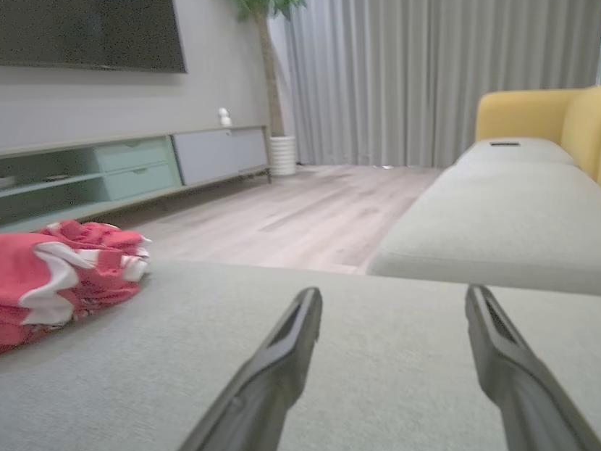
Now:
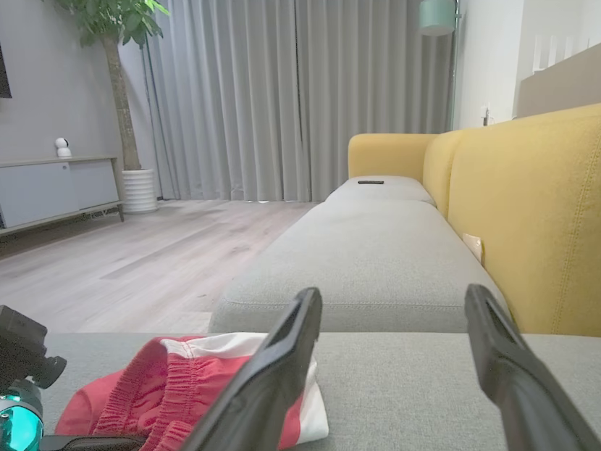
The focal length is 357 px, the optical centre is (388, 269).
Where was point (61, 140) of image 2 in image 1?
[223, 110]
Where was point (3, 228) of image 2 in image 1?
[183, 185]
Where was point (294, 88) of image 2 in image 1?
[424, 49]
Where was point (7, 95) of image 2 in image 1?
[184, 71]
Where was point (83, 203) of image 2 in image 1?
[241, 166]
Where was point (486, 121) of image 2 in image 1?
out of view
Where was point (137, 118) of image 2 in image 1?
[281, 88]
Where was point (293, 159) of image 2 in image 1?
[418, 123]
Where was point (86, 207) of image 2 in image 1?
[243, 169]
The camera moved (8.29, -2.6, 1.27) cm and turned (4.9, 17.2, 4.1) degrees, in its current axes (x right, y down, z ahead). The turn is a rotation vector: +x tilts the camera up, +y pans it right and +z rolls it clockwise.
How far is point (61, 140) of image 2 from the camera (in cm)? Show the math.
Same point in image 1: (223, 110)
Lens distortion: too large to triangulate
Estimated depth ≈ 254.6 cm
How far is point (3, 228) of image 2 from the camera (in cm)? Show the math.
Same point in image 1: (183, 185)
Lens distortion: too large to triangulate
Estimated depth ≈ 184.1 cm
